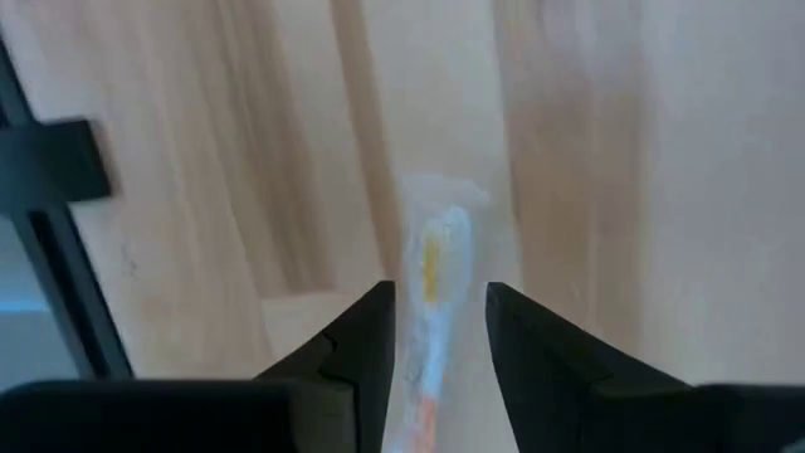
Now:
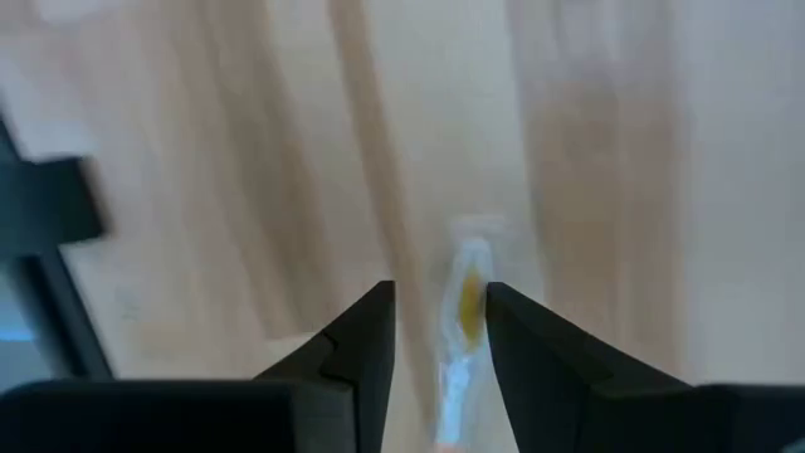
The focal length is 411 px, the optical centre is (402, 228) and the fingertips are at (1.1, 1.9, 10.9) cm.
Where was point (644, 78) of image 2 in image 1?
[618, 72]
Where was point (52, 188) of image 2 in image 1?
[62, 147]
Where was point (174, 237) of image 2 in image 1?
[176, 199]
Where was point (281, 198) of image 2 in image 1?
[277, 166]
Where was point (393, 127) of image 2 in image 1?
[382, 102]
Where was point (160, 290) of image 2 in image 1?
[161, 250]
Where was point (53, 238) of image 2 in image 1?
[62, 197]
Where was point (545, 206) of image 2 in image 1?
[521, 181]
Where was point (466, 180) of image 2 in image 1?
[447, 149]
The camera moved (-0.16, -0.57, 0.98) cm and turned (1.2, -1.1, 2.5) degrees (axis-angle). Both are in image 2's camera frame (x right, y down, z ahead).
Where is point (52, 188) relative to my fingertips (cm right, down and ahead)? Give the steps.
Same point in image 1: (62, 147)
Lens distortion: small
Without the rotation = (62, 147) rotated by (-1.2, 1.1, -2.5) degrees = (73, 172)
Shift in x = 73 - 52 = 21 px
Pixels from centre = 73 - 402 = -329 px
Depth = (focal length * move right - pixels from centre * move ahead) / shift = (411 * (-0.16) - (-329) * 0.98) / 21 = (-65.76 - (-322.42)) / 21 = 256.66 / 21 = 12.2 cm
Right of the camera = (x - centre x) * depth / focal length = (52 - 402) * 12.2 / 411 = -10.4 cm
Down from the camera = (y - centre y) * depth / focal length = (188 - 228) * 12.2 / 411 = -1.2 cm
From the fingertips = (right, down, depth) - fingertips = (-10.4, -1.2, 12.2) - (1.1, 1.9, 10.9) = (-11.5, -3.1, 1.3) cm
Between the fingers? no
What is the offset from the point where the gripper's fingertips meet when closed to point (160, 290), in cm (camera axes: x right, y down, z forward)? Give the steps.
Same point in image 1: (161, 250)
Lens distortion: small
Without the rotation = (161, 250) rotated by (-1.2, 1.1, -2.5) degrees = (172, 269)
Shift in y = 269 - 290 = -21 px
Pixels from centre = 269 - 228 = 41 px
Depth = (focal length * move down - pixels from centre * move ahead) / shift = (411 * (-0.57) - 41 * 0.98) / (-21) = (-234.27 - 40.18) / (-21) = -274.45 / (-21) = 13.1 cm
Right of the camera = (x - centre x) * depth / focal length = (160 - 402) * 13.1 / 411 = -7.7 cm
Down from the camera = (y - centre y) * depth / focal length = (290 - 228) * 13.1 / 411 = 2.0 cm
From the fingertips = (right, down, depth) - fingertips = (-7.7, 2.0, 13.1) - (1.1, 1.9, 10.9) = (-8.8, 0.1, 2.2) cm
Between the fingers? no
